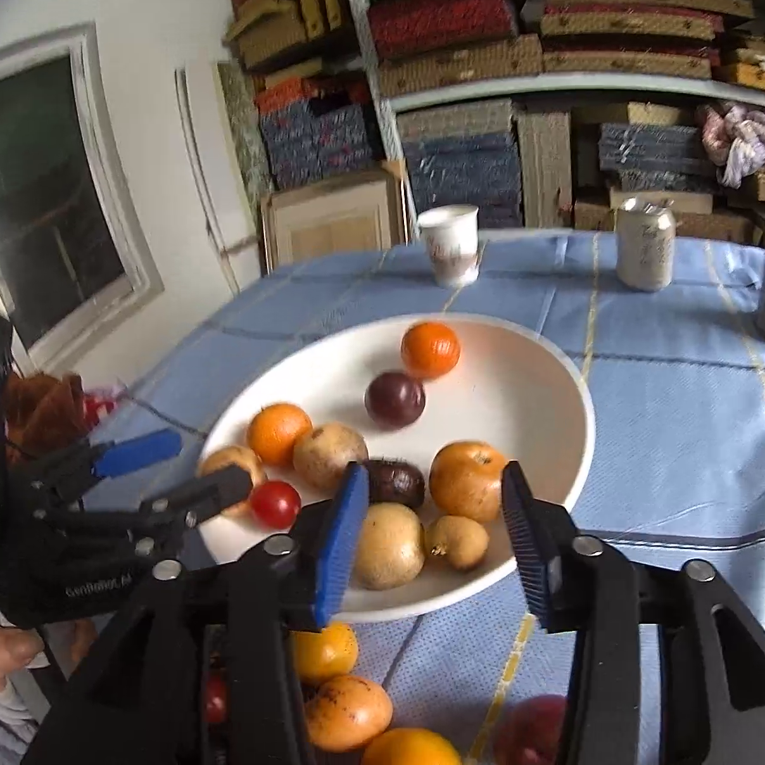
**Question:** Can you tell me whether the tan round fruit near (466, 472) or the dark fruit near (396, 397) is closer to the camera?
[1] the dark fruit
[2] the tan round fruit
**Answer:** 2

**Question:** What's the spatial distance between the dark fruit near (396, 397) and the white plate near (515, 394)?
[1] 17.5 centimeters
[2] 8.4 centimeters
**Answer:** 2

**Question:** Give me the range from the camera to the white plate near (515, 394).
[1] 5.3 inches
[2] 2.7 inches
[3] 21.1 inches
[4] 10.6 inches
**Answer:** 4

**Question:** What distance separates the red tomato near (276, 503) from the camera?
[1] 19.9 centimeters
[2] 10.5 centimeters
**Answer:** 1

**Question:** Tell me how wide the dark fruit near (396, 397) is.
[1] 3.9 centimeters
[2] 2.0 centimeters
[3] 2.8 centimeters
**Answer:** 1

